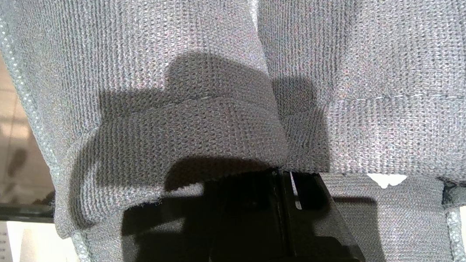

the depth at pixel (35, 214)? around 37 cm
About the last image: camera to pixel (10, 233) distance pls around 36 cm
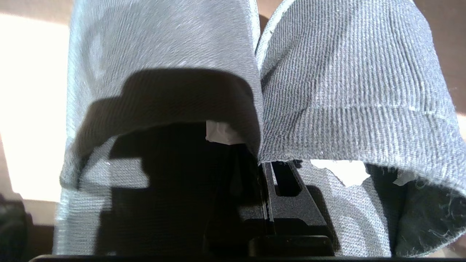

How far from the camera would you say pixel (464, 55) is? around 51 cm
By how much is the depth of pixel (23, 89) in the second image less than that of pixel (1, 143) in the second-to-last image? 23 cm
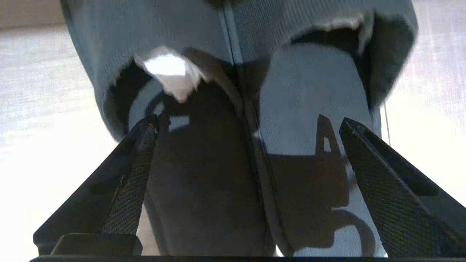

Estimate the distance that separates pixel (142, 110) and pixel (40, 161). around 10 cm
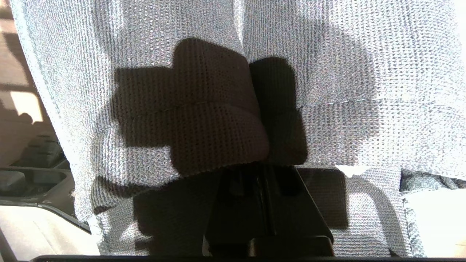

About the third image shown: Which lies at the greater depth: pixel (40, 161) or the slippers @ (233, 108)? pixel (40, 161)
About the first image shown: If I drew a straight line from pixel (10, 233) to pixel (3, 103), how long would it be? around 39 cm
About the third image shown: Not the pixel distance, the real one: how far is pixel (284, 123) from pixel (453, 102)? around 16 cm
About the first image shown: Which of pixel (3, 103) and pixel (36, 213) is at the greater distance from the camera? pixel (3, 103)
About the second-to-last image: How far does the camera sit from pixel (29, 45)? around 16 cm
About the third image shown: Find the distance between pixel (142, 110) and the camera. around 13 cm
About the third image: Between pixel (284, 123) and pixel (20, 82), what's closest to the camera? pixel (284, 123)
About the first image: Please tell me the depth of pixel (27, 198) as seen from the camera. around 62 cm
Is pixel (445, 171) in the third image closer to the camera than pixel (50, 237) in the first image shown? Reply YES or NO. YES
